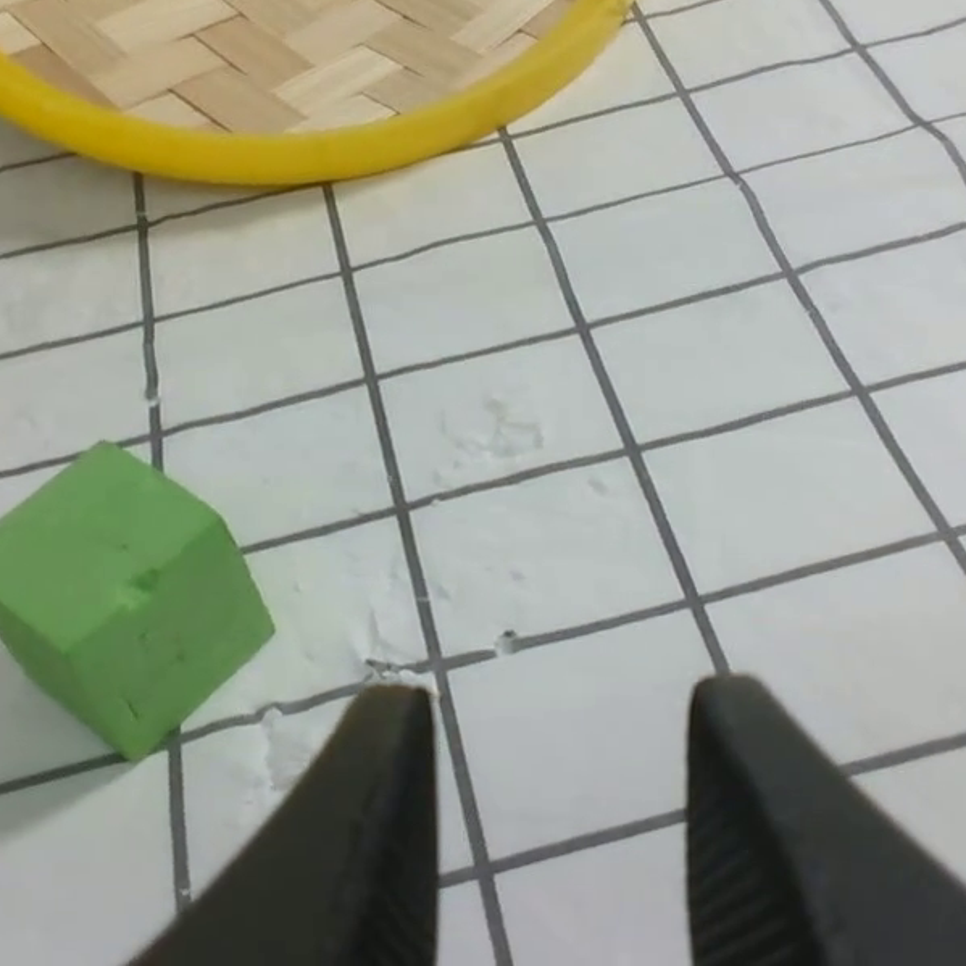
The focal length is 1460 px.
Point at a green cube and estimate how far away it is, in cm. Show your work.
Pixel: (110, 584)
Edges: (34, 494), (210, 694)
Size in the image = sqrt((210 - 34)^2 + (694 - 494)^2) = 266 px
Real size ≈ 4.7 cm
Distance from the camera = focal length * real size / size in the image = 1460 * 4.7 / 266 = 25.8 cm
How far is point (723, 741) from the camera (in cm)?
10.2
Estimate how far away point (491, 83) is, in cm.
37.6
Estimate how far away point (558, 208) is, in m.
0.353
